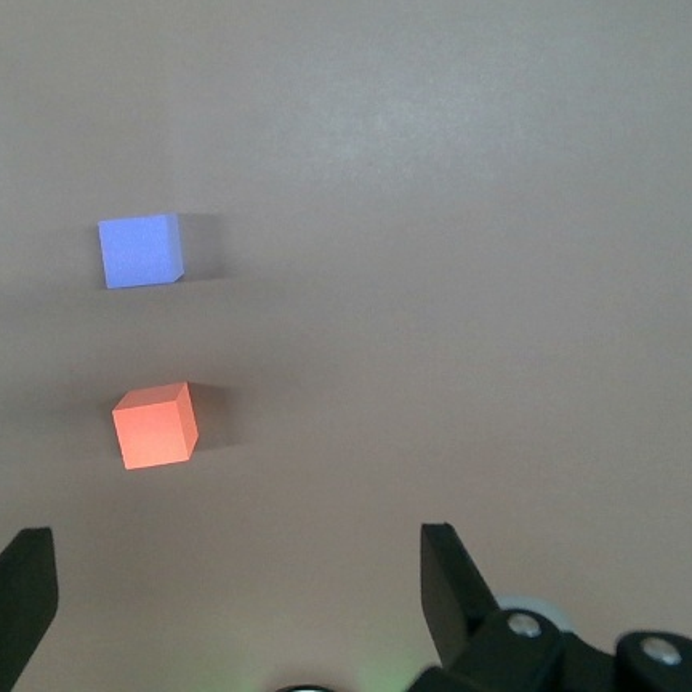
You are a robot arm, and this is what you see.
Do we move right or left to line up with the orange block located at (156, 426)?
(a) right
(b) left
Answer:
b
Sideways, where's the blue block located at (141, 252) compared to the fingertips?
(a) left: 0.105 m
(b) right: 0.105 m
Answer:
a
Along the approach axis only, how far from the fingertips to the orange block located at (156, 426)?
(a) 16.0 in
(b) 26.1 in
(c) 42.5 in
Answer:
a
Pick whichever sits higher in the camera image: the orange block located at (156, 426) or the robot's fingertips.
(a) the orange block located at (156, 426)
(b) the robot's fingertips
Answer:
a
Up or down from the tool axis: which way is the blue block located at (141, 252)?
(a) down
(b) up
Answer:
b
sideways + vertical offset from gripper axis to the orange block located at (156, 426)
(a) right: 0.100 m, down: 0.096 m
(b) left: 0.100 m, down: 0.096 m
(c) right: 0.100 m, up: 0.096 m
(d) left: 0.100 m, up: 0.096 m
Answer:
b
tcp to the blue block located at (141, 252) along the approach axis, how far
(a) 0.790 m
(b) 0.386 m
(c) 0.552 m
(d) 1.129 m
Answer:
b
